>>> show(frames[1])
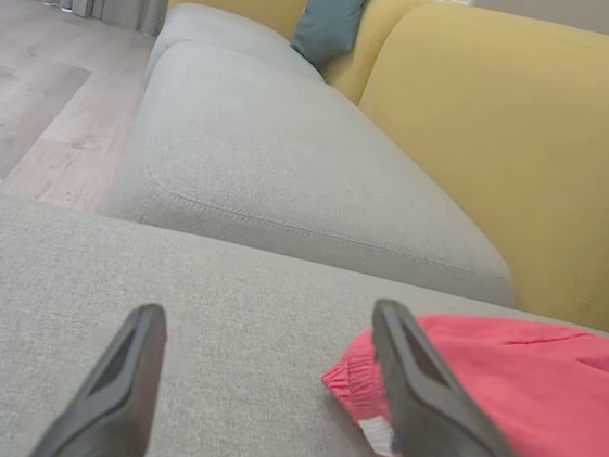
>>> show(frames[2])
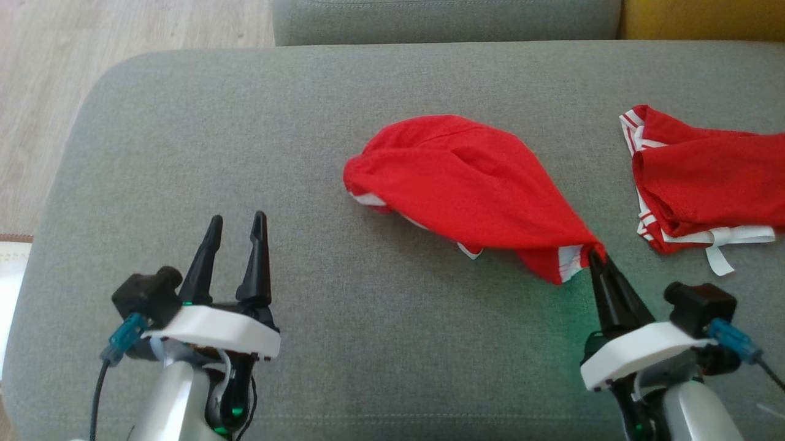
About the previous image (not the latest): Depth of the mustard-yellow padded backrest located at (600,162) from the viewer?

29.5 inches

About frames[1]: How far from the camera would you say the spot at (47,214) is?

16.0 inches

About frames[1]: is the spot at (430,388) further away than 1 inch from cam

yes

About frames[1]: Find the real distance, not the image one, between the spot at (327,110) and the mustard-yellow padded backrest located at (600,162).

23.0 inches

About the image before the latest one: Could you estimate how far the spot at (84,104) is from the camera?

71.6 inches

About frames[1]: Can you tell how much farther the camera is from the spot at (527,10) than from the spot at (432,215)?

31.3 inches

